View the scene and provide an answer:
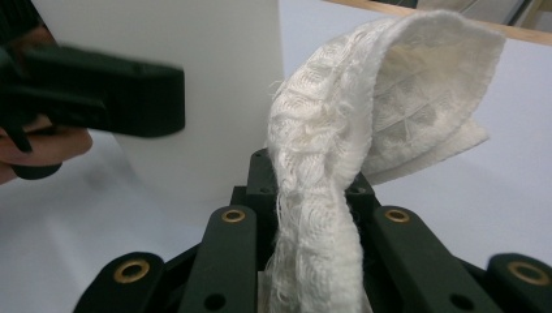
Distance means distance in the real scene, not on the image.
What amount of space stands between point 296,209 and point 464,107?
0.075 m

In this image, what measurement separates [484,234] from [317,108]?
0.149m

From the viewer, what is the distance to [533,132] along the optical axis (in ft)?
0.714

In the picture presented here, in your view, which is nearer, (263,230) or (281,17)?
(263,230)

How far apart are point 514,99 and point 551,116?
29 millimetres

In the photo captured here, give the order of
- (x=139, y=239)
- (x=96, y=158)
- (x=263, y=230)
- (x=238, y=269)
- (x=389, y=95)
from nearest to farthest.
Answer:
1. (x=238, y=269)
2. (x=263, y=230)
3. (x=389, y=95)
4. (x=139, y=239)
5. (x=96, y=158)

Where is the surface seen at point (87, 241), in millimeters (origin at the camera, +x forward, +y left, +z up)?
(183, 122, -56)

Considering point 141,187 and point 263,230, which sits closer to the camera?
point 263,230

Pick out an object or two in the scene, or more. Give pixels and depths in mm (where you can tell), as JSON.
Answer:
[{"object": "white cloth", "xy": [363, 131], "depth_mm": 76}, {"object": "cylinder wall", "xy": [215, 78]}]

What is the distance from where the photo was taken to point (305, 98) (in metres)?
0.086

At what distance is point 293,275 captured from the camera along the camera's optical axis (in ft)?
0.231

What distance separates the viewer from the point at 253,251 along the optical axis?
0.197 feet

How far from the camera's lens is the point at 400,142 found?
117 millimetres

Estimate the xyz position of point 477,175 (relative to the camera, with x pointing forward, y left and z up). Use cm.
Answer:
(19.4, -13.9, -1.3)

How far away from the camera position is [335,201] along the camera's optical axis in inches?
2.68

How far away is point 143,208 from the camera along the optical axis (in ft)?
0.650

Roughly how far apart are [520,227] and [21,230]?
1.051 ft

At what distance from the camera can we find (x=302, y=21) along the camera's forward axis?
1.325 ft
